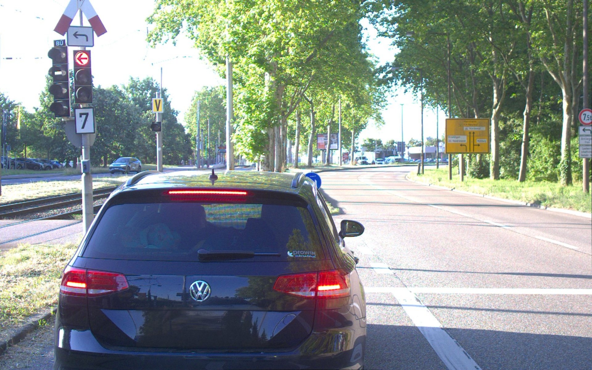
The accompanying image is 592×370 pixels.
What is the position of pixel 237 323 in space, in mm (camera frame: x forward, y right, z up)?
(5446, -291, -730)

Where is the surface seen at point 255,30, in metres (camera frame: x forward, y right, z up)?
(41.13, -1.51, 5.84)

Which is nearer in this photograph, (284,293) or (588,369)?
(284,293)

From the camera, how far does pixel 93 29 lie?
52.8 ft

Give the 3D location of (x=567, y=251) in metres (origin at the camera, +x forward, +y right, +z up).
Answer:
(18.62, 4.82, -1.23)

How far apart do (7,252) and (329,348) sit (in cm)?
1201

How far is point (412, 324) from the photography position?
998 centimetres

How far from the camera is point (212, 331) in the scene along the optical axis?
17.9 feet

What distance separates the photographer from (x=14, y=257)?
1534cm

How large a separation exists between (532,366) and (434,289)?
4.59 m

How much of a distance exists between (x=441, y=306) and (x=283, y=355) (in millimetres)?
6022

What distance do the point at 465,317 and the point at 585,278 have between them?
4.34 metres

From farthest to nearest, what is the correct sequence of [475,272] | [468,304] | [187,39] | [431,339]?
[187,39] > [475,272] > [468,304] > [431,339]

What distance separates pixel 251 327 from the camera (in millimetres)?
5441

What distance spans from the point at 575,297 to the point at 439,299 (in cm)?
165

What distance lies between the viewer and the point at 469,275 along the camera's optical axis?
1422cm

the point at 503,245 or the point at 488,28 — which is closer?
the point at 503,245

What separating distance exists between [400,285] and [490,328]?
10.3ft

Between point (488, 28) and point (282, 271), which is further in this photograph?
point (488, 28)

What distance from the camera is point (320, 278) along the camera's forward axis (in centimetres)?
548

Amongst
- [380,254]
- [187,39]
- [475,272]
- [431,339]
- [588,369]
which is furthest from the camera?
[187,39]

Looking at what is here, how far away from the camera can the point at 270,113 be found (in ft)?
138

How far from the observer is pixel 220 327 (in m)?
5.46
